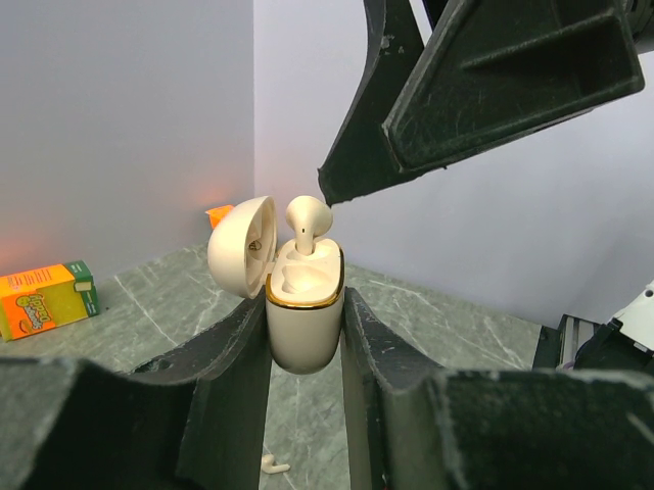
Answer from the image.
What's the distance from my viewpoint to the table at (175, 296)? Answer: approximately 69.7cm
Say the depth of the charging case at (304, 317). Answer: approximately 10.7cm
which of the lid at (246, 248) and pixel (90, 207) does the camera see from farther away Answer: pixel (90, 207)
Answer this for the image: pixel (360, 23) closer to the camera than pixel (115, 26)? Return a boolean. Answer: false
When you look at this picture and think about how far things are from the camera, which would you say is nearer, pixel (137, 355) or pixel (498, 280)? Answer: pixel (137, 355)
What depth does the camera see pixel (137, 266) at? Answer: approximately 78.4cm
